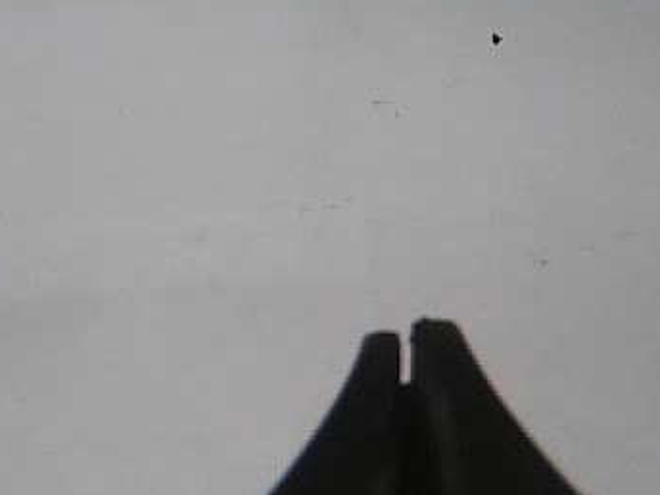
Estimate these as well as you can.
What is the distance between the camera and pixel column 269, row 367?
Approx. 0.356 m
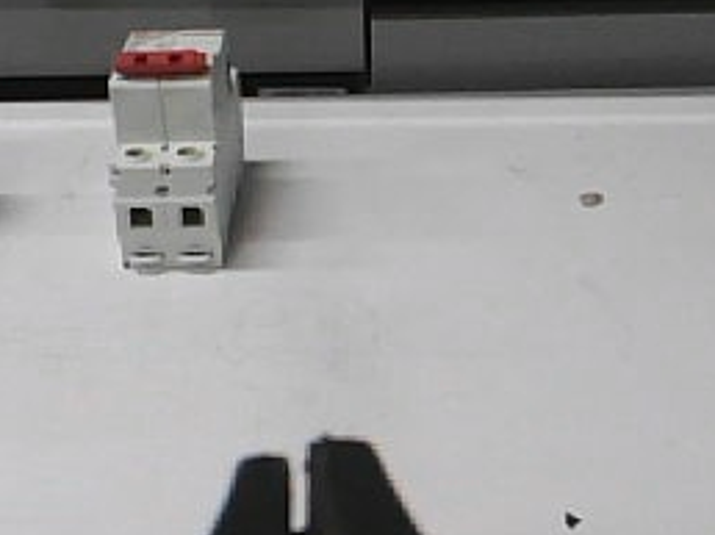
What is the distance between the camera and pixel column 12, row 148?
Approx. 0.551 m
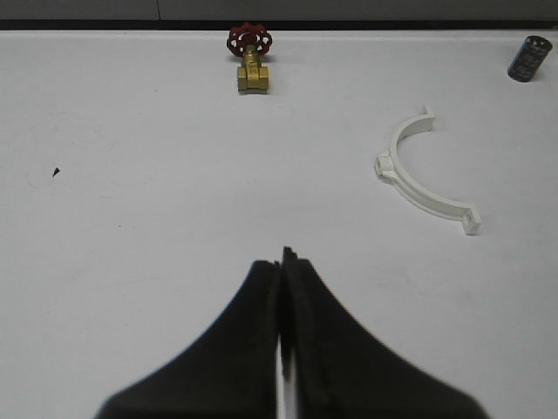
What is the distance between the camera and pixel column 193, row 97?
Approx. 0.471 m
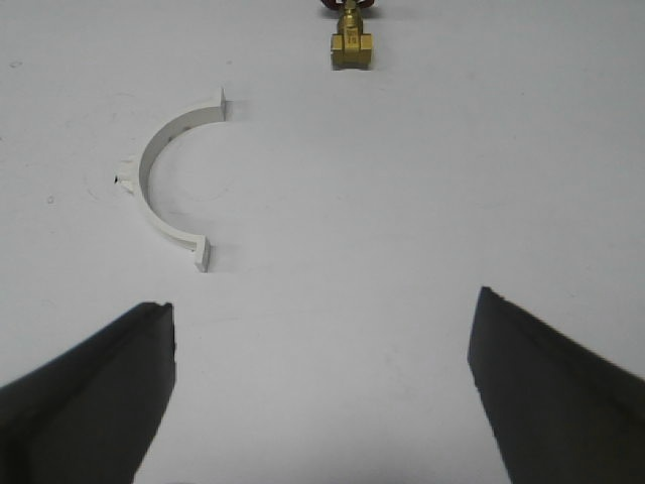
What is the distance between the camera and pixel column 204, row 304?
Approx. 0.352 m
